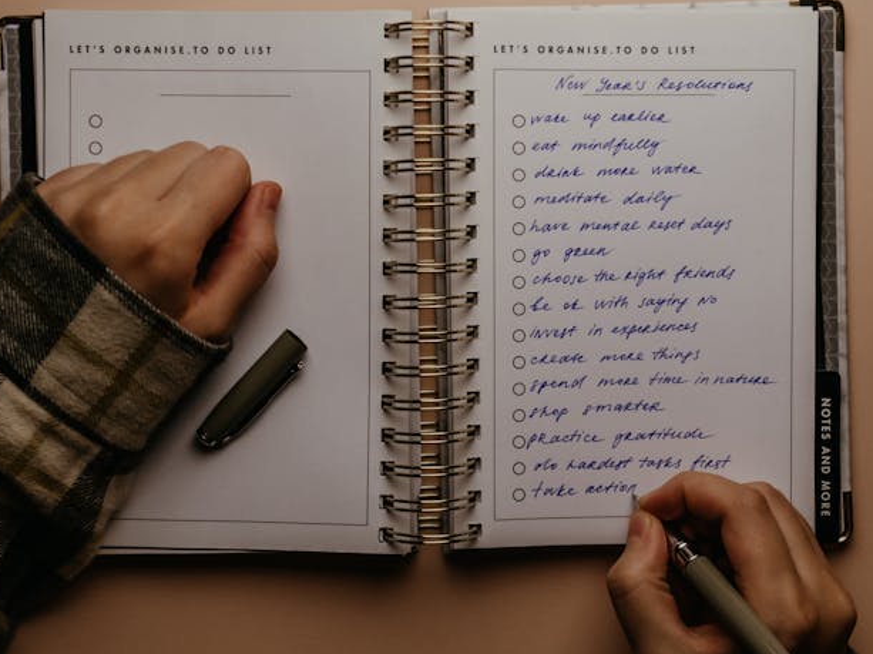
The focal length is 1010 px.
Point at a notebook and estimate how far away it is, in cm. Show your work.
Position in the image: (489, 258)
Opposite edges: (3, 181), (842, 297)
Size in the image = √((842 − 3)² + (297 − 181)²) = 847 px
True size ≈ 32.7 cm
Depth = focal length × true size ÷ size in the image = 1010 × 32.7 ÷ 847 = 39.0 cm
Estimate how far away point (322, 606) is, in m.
0.396
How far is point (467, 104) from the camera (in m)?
0.389
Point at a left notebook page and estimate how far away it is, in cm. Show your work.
Position in the image: (309, 287)
Opposite edges: (218, 17), (305, 550)
Size in the image = √((305 − 218)² + (550 − 17)²) = 540 px
True size ≈ 20.7 cm
Depth = focal length × true size ÷ size in the image = 1010 × 20.7 ÷ 540 = 38.7 cm
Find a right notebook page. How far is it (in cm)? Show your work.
Position in the image: (640, 257)
Opposite edges: (615, 540), (654, 7)
Size in the image = √((654 − 615)² + (540 − 7)²) = 534 px
True size ≈ 20.8 cm
Depth = focal length × true size ÷ size in the image = 1010 × 20.8 ÷ 534 = 39.3 cm
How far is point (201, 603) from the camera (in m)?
0.396
